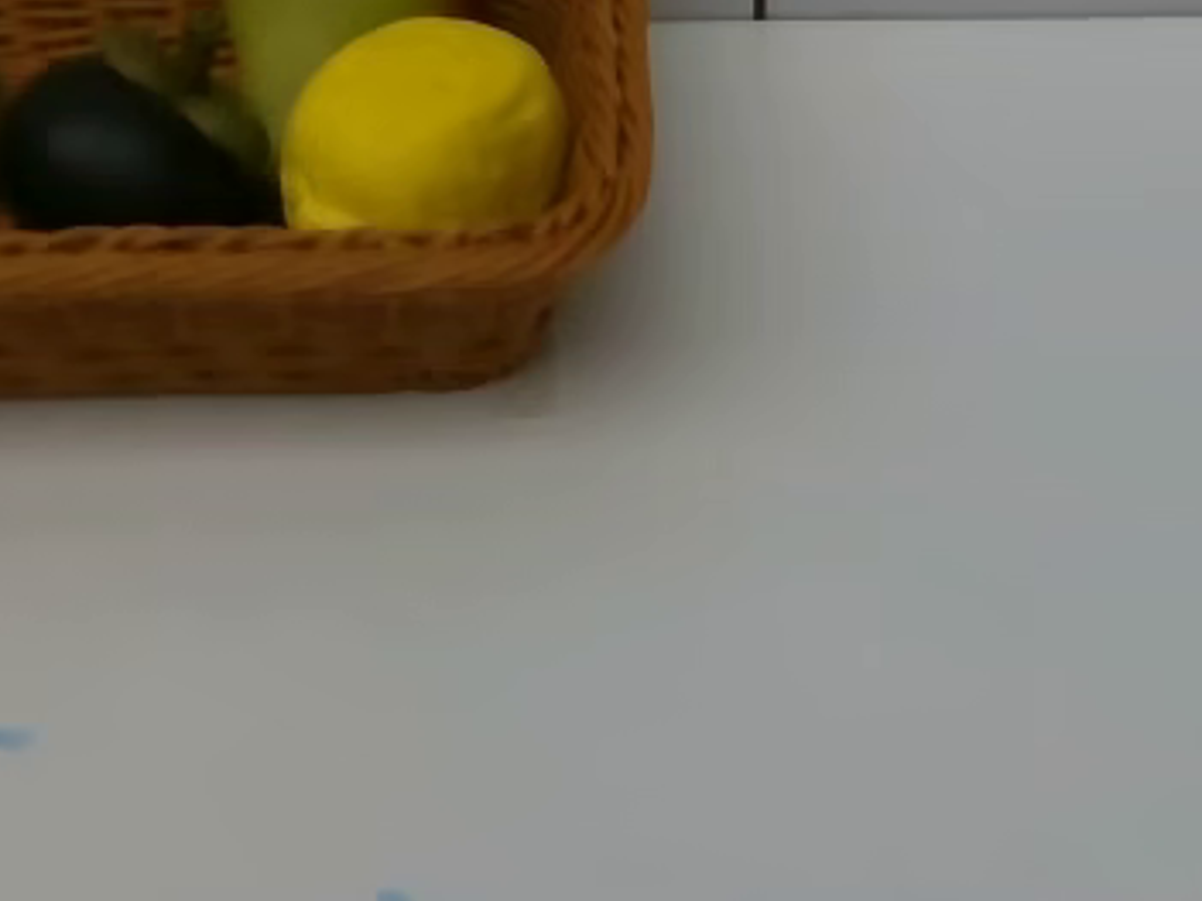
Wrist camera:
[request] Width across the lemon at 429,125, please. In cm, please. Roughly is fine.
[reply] About 7 cm across.
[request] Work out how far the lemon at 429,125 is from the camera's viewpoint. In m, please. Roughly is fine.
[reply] That's 0.51 m.
